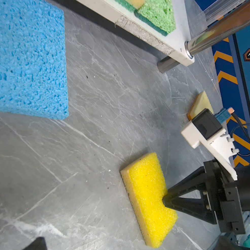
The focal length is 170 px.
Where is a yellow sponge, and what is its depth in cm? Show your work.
Location: (147, 194)
Edge pixels: (136, 159), (165, 238)
Apparent size = sqrt((165 - 136)^2 + (238 - 159)^2) = 84 px
True size: about 12.2 cm
Distance from the camera = focal length * true size / apparent size = 170 * 12.2 / 84 = 24.7 cm
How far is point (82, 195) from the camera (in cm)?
19.7
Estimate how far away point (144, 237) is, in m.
0.250
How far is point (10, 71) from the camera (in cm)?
15.2
